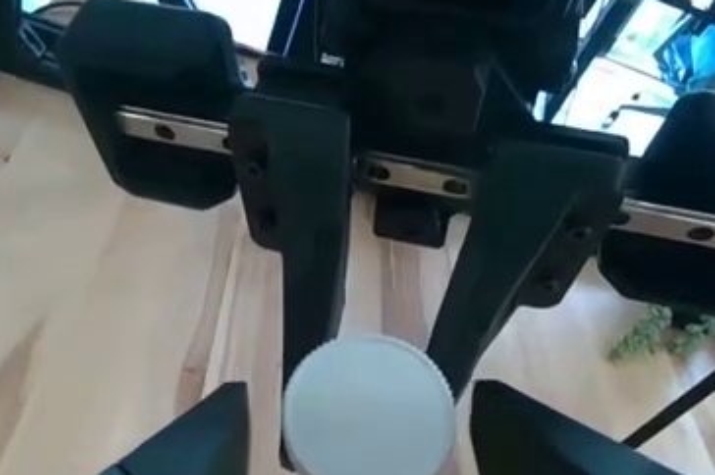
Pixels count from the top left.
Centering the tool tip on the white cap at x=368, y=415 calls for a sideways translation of 2 millimetres to the left.
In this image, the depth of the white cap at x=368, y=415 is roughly 97 millimetres.
